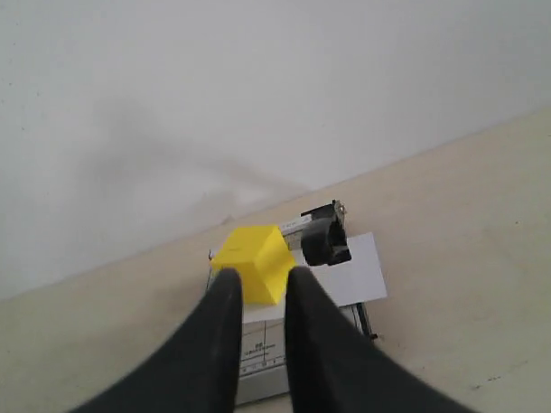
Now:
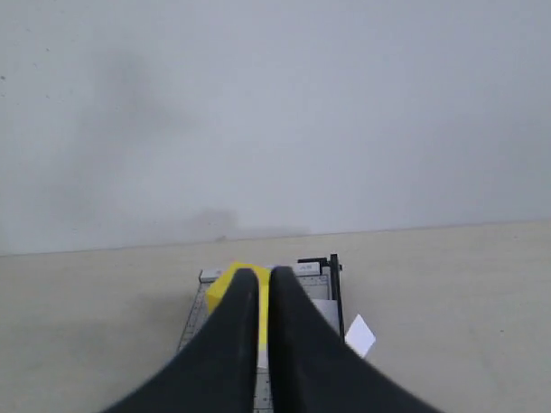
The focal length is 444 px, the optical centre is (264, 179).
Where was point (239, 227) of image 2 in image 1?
[240, 201]
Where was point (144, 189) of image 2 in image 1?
[136, 188]
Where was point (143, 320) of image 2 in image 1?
[164, 311]
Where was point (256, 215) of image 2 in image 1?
[252, 185]
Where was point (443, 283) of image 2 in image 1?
[450, 197]
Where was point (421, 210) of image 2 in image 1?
[414, 134]
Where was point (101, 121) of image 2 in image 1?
[75, 131]
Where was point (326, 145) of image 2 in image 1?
[300, 93]
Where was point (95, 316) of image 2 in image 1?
[118, 320]
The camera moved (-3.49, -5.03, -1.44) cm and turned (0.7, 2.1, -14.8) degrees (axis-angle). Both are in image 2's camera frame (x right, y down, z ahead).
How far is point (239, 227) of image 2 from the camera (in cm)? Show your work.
Same point in image 1: (240, 201)
Lens distortion: small
Corrected for the turn = (240, 201) rotated by (-0.7, -2.1, 14.8) degrees = (218, 197)
Parallax in y = 197 - 227 = -30 px
Pixels from centre = 197 - 179 = 18 px
Depth = (focal length · move down - pixels from centre · move ahead) / parallax = (444 · (-5.03) - 18 · (-1.44)) / (-30) = (-2233.32 - (-25.92)) / (-30) = -2207.4 / (-30) = 73.6 cm
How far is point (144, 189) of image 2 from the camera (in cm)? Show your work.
Same point in image 1: (136, 188)
Lens distortion: small
Corrected for the turn = (136, 188) rotated by (-0.7, -2.1, 14.8) degrees = (120, 158)
Parallax in y = 158 - 189 = -31 px
Pixels from centre = 158 - 179 = -21 px
Depth = (focal length · move down - pixels from centre · move ahead) / parallax = (444 · (-5.03) - (-21) · (-1.44)) / (-31) = (-2233.32 - 30.24) / (-31) = -2263.56 / (-31) = 73.0 cm
